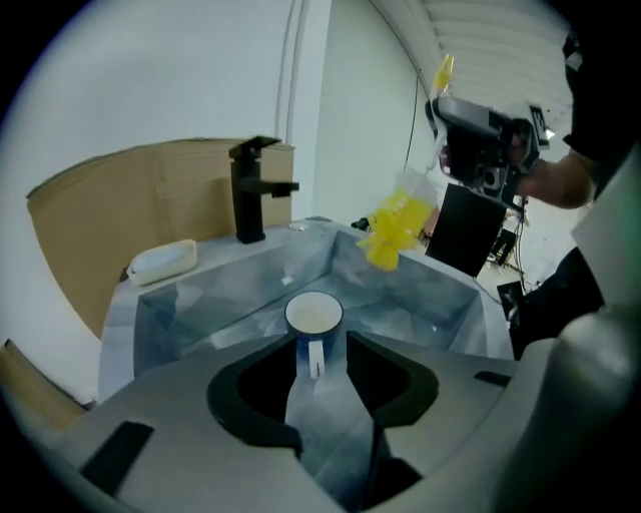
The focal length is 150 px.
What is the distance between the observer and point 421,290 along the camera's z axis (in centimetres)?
27.0

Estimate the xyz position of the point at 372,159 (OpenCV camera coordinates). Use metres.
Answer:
(0.385, -0.730, 0.993)

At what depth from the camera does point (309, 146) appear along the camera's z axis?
0.385 m

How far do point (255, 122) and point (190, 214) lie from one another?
0.266 meters

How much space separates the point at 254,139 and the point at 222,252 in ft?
0.605

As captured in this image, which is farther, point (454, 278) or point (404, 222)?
point (454, 278)

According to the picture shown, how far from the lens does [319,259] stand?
367mm

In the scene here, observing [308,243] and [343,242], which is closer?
[308,243]

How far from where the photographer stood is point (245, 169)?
20.6 centimetres

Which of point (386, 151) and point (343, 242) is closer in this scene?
point (343, 242)

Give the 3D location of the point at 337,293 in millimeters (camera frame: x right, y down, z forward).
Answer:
(38, 86, 349)

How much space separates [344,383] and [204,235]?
37.4cm

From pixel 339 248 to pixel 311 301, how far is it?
0.210 meters

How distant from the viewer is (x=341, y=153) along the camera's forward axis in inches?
30.08

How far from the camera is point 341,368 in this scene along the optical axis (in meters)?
0.201

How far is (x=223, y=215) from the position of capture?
0.291 m

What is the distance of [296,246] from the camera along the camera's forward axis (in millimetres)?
301

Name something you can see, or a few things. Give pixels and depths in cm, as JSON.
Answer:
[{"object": "cup", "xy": [313, 313], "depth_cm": 19.0}]
